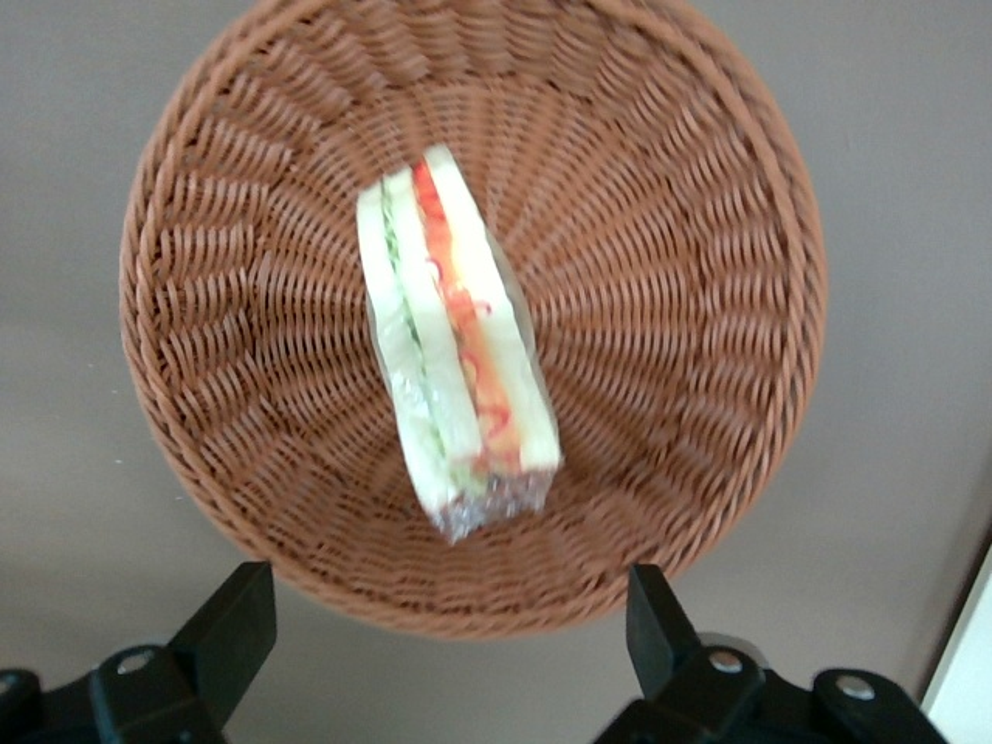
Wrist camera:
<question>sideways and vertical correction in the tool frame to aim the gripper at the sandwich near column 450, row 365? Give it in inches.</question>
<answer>It's 0.1 inches to the left and 2.0 inches up.</answer>
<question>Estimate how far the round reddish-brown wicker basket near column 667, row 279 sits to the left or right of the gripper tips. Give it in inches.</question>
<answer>Roughly 3.6 inches to the right.</answer>
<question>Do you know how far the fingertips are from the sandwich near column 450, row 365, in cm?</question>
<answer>I estimate 6.4 centimeters.</answer>
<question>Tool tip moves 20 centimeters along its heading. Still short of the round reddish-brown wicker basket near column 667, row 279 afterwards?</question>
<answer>no</answer>
